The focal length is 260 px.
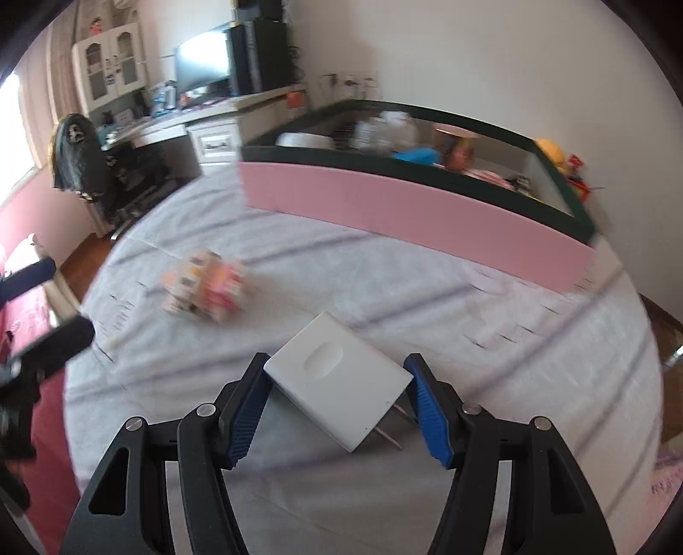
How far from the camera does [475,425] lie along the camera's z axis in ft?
0.209

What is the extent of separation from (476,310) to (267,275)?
13.2 cm

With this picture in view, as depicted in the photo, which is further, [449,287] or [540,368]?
[449,287]

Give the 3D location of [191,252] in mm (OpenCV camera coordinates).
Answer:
(-114, -31, 183)

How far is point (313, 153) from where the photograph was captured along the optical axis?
0.165 meters

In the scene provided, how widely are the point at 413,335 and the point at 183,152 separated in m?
2.356

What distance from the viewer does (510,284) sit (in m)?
0.152

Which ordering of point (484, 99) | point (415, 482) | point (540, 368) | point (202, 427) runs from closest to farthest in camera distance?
point (202, 427) < point (415, 482) < point (540, 368) < point (484, 99)

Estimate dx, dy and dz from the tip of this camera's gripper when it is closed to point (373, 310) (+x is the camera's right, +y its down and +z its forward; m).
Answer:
(0.019, -0.027, 0.016)

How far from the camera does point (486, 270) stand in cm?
16.1

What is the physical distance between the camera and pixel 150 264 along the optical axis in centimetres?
17.7

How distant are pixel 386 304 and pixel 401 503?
4.12 inches

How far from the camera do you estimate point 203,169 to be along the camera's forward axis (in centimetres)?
100.6

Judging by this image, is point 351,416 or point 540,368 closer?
point 351,416

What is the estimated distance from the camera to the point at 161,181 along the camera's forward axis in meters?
1.377

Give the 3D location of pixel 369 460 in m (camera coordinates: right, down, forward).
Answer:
(0.014, 0.071, 0.095)

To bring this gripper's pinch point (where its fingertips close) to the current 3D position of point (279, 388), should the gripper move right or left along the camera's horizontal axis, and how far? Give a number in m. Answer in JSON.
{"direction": "left", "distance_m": 0.024}

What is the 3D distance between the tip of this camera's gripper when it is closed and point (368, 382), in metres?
0.036

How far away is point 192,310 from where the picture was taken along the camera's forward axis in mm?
137

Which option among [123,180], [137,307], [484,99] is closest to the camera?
[137,307]

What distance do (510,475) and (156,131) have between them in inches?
61.47

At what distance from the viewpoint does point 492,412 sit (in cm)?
10.2

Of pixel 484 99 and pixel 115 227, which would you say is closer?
pixel 484 99

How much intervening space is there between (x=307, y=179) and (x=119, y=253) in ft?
0.653

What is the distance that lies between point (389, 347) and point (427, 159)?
0.171 metres

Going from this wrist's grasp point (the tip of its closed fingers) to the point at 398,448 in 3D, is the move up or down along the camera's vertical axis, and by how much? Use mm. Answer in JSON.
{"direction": "down", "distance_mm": 30}

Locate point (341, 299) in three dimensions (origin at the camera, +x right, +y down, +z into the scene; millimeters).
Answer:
(3, 4, 151)
